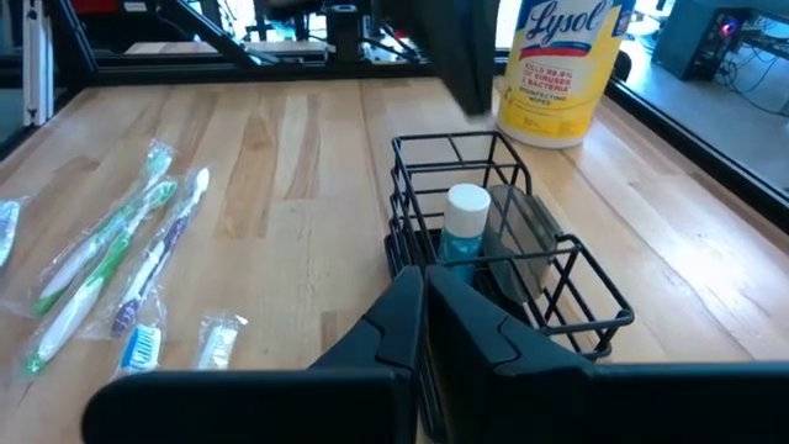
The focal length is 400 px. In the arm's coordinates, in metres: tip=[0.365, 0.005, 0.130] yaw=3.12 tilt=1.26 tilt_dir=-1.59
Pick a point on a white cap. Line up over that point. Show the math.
White cap: pixel (464, 213)
Where the gripper would land: below the picture
Error right in the picture: about 0.025 m
Error up in the picture: about 0.090 m
Picture right, in the arm's axes = (cos(yaw), sin(yaw)) = (cos(3.12), sin(3.12)) = (-1.000, 0.022)
Picture up, in the arm's axes = (-sin(yaw), cos(yaw)) = (-0.022, -1.000)
Move = error right * picture right + error up * picture up = 0.025 * (-1.000, 0.022) + 0.090 * (-0.022, -1.000) = (-0.027, -0.089) m
New position = tip + move = (0.365, 0.005) + (-0.027, -0.089) = (0.338, -0.084) m
Length of the move = sqrt((-0.027)^2 + (-0.089)^2) = 0.093 m
Lined up before moving (within 0.02 m)? 0.093 >= 0.02, so no
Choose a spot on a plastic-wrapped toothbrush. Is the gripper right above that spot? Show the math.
Plastic-wrapped toothbrush: pixel (53, 338)
Where the gripper would land: below the picture
Error right in the picture: about -0.226 m
Error up in the picture: about 0.074 m
Picture right, in the arm's axes = (cos(yaw), sin(yaw)) = (cos(3.12), sin(3.12)) = (-1.000, 0.022)
Picture up, in the arm's axes = (-sin(yaw), cos(yaw)) = (-0.022, -1.000)
Move = error right * picture right + error up * picture up = -0.226 * (-1.000, 0.022) + 0.074 * (-0.022, -1.000) = (0.224, -0.079) m
New position = tip + move = (0.365, 0.005) + (0.224, -0.079) = (0.589, -0.074) m
Length of the move = sqrt(0.224^2 + (-0.079)^2) = 0.238 m
Lined up (within 0.02 m)? 0.238 >= 0.02, so no
